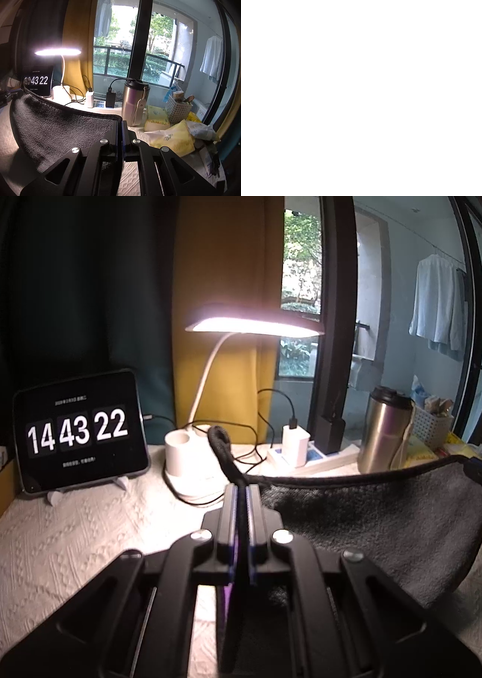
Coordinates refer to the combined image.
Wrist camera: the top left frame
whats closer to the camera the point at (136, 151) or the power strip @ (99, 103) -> point at (136, 151)
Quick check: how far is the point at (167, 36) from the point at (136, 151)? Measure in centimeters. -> 273.8
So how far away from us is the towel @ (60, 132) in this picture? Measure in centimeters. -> 13.6
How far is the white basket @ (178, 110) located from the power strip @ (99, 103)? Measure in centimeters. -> 33.7
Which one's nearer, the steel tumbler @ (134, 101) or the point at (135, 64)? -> steel tumbler @ (134, 101)
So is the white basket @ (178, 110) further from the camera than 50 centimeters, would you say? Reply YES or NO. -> NO
